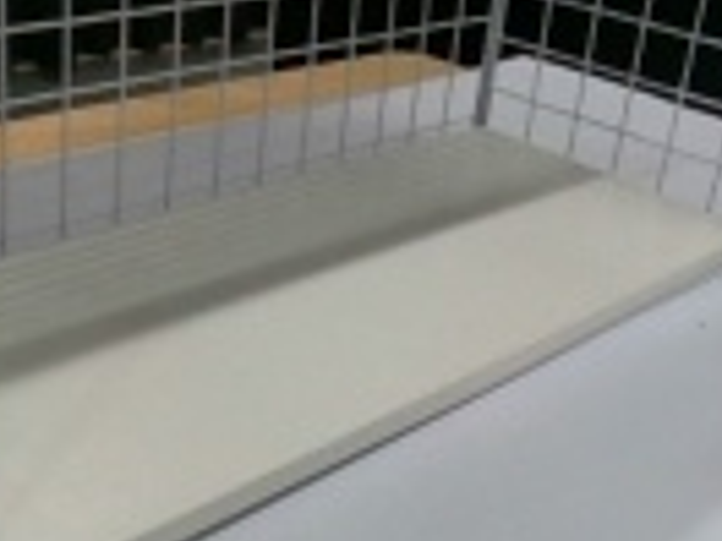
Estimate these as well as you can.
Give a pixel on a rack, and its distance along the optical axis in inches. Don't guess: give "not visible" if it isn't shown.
221,172, 21.4 inches
